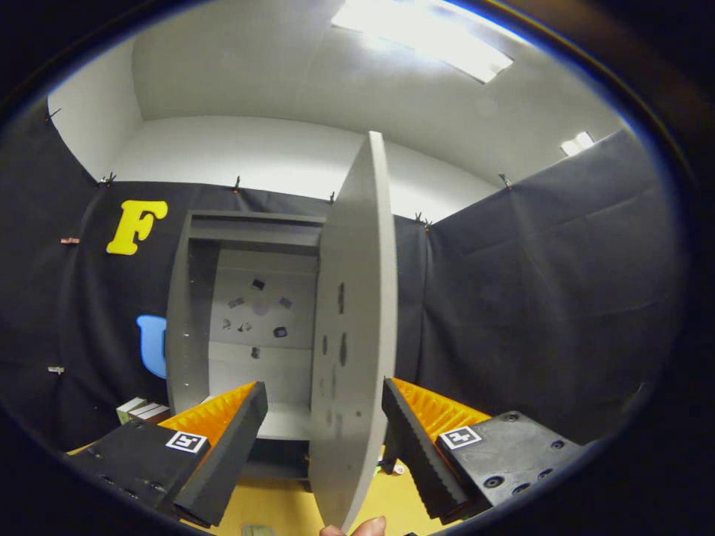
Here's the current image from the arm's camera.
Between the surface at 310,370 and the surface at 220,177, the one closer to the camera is the surface at 310,370.
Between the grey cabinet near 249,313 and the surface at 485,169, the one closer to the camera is the grey cabinet near 249,313.
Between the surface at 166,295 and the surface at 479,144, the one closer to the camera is the surface at 166,295.
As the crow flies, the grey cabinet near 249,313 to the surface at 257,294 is 3.0 in.
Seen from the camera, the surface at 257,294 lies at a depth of 29.0 in.
